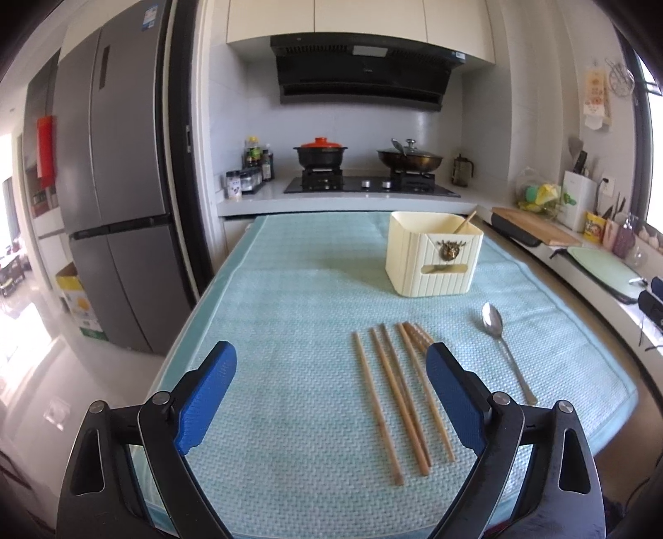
**Which would the camera see as farther away: the surface at (235, 227) or the surface at (175, 195)? Return JSON.**
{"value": "surface at (235, 227)"}

**Which would the camera see as farther away: the surface at (509, 125) or the surface at (363, 133)? Return JSON.**
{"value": "surface at (363, 133)"}

**Which would the camera see as farther away: the surface at (177, 81) or the surface at (289, 395)? Return JSON.**
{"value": "surface at (177, 81)"}

**Give me the direct distance from the surface at (235, 227) to the surface at (175, 195). [inches] Return JSON.**
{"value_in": 10.7}

